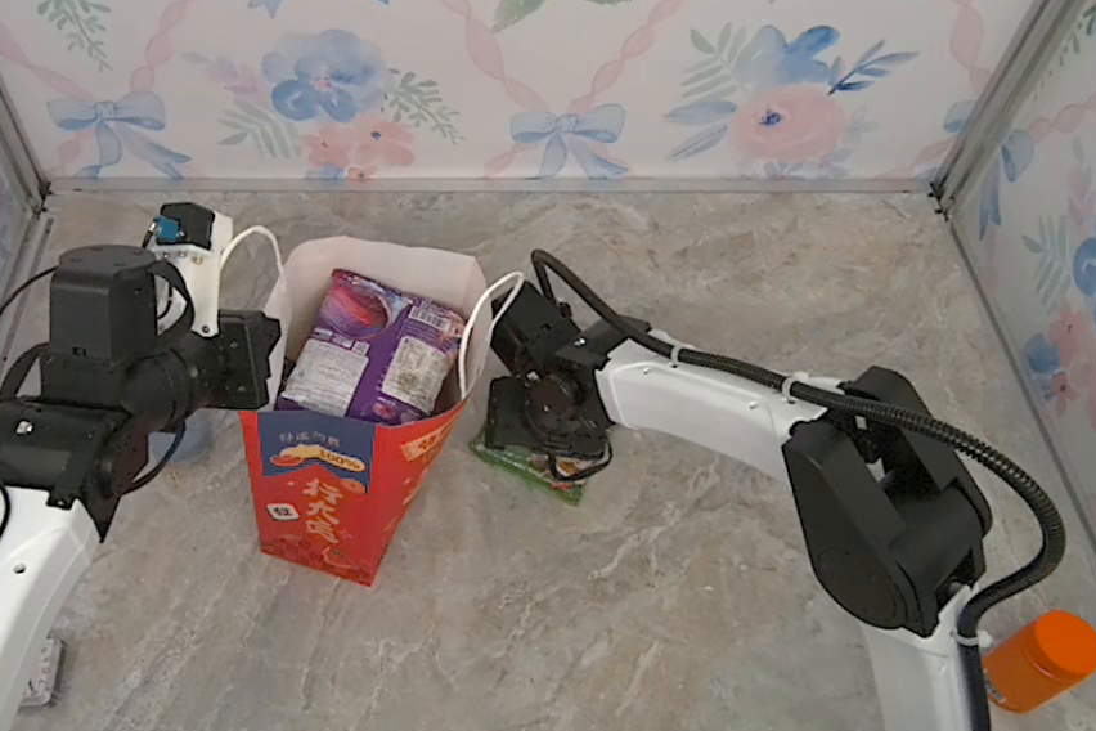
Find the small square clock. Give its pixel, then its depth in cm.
(43, 682), 82.0 cm
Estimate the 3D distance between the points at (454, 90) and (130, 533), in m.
0.614
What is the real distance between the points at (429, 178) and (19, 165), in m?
0.516
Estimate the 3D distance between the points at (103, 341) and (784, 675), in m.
0.661
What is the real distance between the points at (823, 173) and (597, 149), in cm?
30.6
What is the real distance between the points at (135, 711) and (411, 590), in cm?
26.0
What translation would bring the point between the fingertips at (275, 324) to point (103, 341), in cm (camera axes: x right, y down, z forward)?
-6.4, 0.1, -21.6
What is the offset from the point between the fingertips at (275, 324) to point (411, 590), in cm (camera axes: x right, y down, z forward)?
10.5, 25.4, 13.0
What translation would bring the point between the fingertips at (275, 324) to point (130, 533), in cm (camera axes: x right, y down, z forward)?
-16.9, 21.0, 16.4
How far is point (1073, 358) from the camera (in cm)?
104.0
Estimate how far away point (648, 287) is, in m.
1.132
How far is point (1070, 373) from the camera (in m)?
1.049
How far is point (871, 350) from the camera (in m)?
1.077
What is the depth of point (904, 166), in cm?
126.3
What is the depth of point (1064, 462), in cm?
104.0
